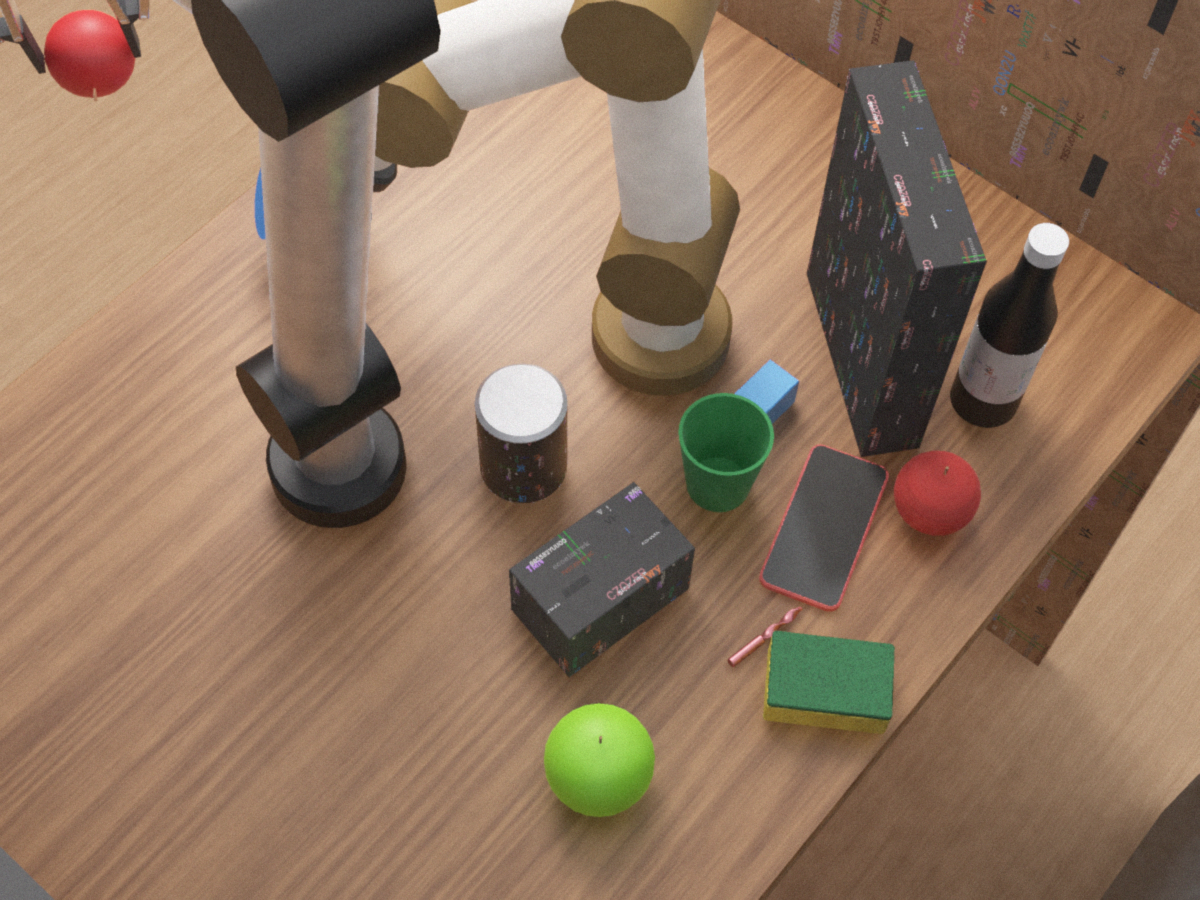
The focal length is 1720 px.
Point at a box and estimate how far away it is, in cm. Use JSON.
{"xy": [601, 578], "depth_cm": 133.0}
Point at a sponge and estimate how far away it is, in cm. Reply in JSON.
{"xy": [829, 682], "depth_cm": 133.4}
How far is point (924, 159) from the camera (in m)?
1.291
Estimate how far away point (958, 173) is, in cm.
163.3
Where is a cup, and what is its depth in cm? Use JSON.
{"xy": [723, 447], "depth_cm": 145.8}
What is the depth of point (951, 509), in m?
1.391
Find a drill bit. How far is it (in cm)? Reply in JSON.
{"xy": [761, 638], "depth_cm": 138.2}
